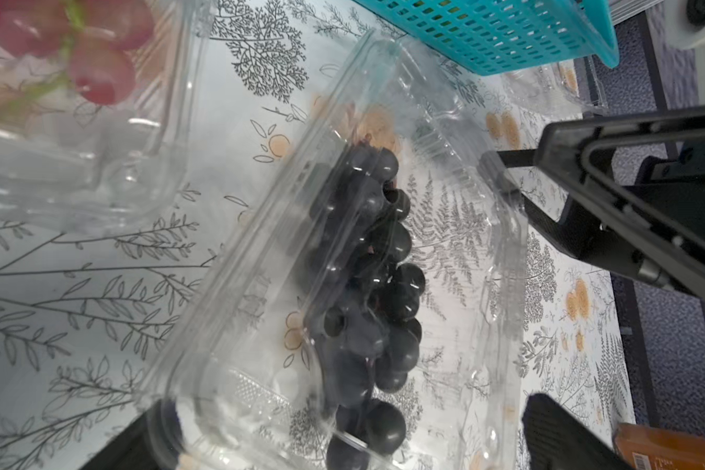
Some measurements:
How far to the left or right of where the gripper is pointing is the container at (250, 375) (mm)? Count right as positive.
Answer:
-43
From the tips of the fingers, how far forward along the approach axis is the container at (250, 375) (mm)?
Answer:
45
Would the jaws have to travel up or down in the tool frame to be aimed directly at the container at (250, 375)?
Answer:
down
